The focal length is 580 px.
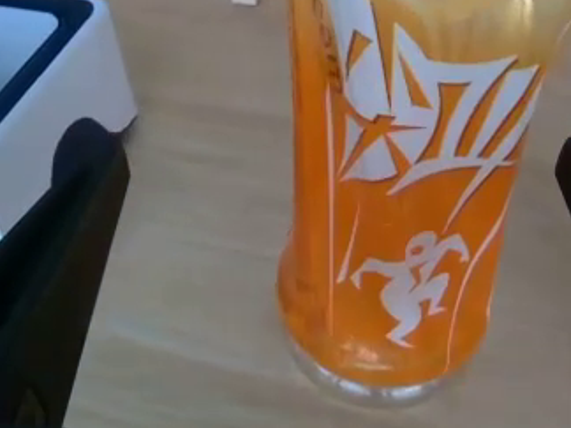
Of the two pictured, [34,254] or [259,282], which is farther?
[259,282]

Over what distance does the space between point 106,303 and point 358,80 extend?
15.2 centimetres

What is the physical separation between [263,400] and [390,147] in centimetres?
11.3

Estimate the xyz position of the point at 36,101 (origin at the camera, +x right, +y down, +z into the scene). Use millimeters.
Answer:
(-93, -42, 217)

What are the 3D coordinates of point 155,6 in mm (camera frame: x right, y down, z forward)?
(-87, -140, 384)

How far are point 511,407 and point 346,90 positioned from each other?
135mm

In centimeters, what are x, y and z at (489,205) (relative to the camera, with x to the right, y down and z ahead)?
(4.7, -0.2, 13.2)

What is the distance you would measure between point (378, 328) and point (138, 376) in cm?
8.9

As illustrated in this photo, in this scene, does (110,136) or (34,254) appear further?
(110,136)

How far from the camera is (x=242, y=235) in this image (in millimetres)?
245

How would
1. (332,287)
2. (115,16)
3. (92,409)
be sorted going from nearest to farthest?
1. (332,287)
2. (92,409)
3. (115,16)

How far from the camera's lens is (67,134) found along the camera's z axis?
0.240m

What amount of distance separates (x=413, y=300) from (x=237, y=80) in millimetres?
208

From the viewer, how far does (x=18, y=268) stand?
0.286 feet

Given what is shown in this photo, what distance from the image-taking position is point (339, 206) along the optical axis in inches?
5.40

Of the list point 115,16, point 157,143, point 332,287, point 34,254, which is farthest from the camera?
point 115,16

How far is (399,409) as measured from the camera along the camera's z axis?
0.192m

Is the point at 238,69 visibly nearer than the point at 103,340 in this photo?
No

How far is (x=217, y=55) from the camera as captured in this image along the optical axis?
34.2 cm

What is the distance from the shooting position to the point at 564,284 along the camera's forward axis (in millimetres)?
224

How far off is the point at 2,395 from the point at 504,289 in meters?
0.193

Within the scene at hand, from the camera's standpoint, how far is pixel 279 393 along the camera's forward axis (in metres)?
0.197

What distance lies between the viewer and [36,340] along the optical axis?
0.264 feet
